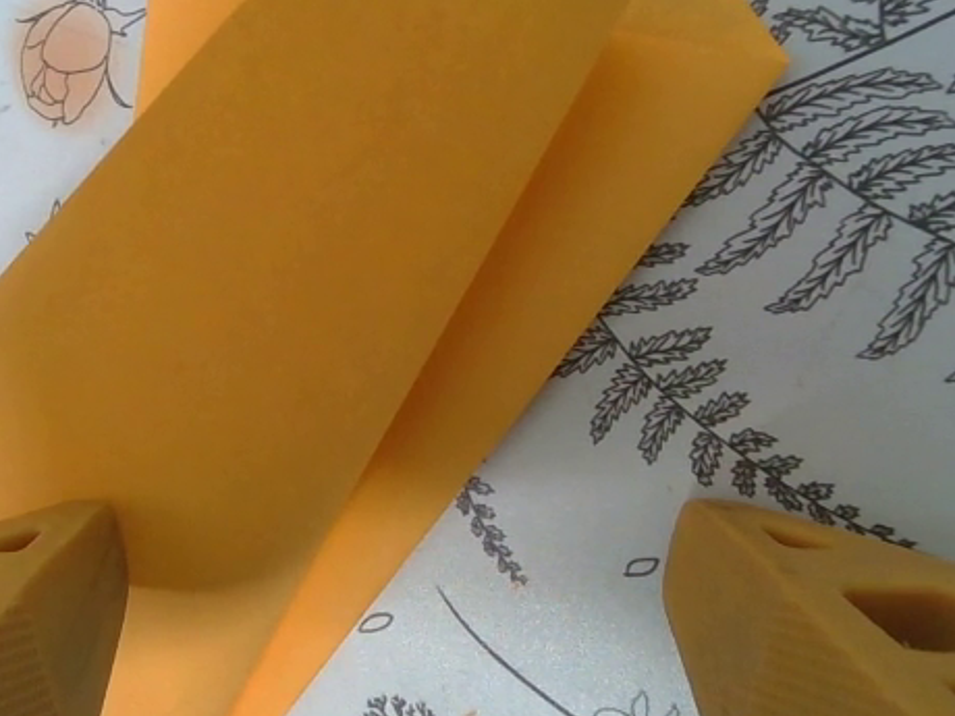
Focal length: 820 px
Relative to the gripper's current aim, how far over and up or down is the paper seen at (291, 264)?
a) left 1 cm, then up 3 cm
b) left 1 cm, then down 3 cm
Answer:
a
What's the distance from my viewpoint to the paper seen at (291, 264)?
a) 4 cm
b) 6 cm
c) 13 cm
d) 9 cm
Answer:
d
